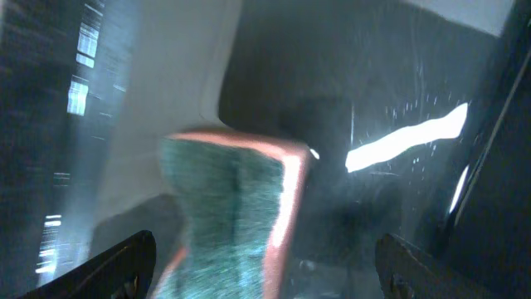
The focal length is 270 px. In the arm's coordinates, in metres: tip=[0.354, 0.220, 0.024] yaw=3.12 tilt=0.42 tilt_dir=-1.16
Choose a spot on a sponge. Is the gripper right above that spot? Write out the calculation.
Sponge: pixel (233, 207)
Going straight down, the gripper lands at: (264, 245)
Gap right in the image ~ -0.011 m
Gap up in the image ~ 0.013 m
Image right, in the arm's axes = (cos(yaw), sin(yaw)) = (cos(3.12), sin(3.12)) = (-1.000, 0.022)
Image up, in the arm's axes = (-sin(yaw), cos(yaw)) = (-0.022, -1.000)
Move = gap right * image right + gap up * image up = -0.011 * (-1.000, 0.022) + 0.013 * (-0.022, -1.000) = (0.011, -0.013) m
New position = tip + move = (0.354, 0.220) + (0.011, -0.013) = (0.365, 0.207) m
Distance to move = sqrt(0.011**2 + (-0.013)**2) = 0.017 m
Lined up (within 0.02 m)? 0.017 < 0.02, so yes
